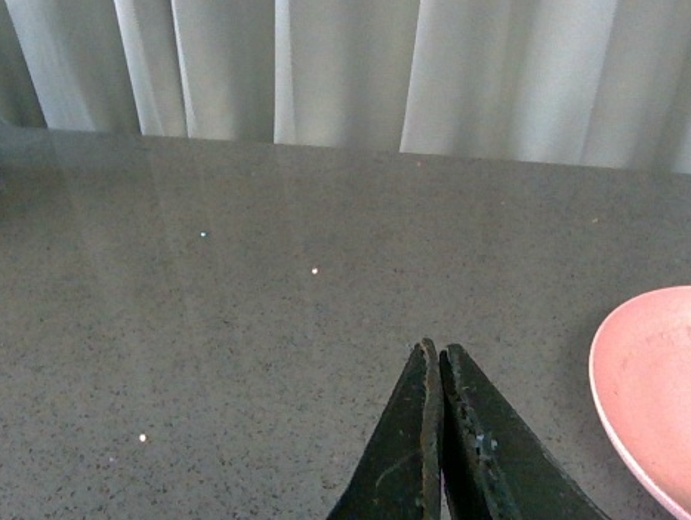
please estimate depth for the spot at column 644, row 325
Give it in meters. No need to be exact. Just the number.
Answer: 0.42
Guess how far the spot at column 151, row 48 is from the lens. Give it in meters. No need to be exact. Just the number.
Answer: 0.66
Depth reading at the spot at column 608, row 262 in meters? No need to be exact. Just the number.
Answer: 0.50
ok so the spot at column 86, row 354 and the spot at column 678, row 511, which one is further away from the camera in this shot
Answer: spot at column 86, row 354
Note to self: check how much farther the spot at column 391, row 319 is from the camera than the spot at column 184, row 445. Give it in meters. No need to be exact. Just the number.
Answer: 0.09
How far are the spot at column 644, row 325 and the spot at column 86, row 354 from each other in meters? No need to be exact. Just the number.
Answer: 0.40
